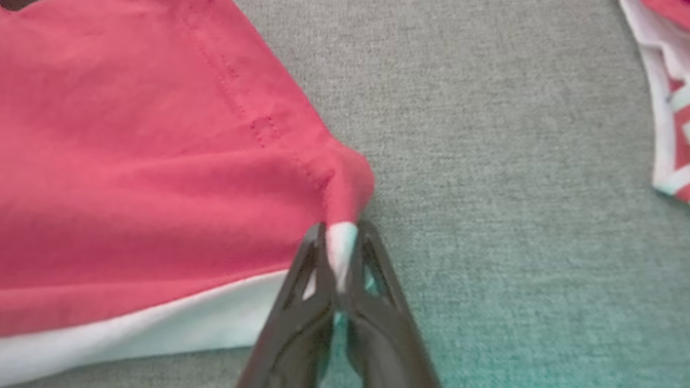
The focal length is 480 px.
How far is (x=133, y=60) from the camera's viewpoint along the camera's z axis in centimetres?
14.0

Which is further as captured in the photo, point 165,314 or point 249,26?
point 249,26

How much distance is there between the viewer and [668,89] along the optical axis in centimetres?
12.7

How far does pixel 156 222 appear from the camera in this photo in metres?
0.11

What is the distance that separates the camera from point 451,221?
0.12 m

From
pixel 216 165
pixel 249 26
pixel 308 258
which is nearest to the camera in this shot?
pixel 308 258

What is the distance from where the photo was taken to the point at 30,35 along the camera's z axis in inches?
5.74

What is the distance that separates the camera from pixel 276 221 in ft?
0.36

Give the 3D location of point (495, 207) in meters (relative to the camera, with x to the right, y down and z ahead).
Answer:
(0.037, 0.003, 0.118)

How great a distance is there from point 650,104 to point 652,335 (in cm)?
6.5

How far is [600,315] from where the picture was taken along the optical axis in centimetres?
10.3

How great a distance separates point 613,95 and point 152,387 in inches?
5.48

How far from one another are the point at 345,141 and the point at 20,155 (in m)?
0.09

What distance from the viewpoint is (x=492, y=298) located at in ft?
0.35

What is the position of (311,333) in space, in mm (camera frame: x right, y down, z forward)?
(-5, 21, 72)

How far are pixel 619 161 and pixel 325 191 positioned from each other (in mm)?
75

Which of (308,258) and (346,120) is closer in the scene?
(308,258)
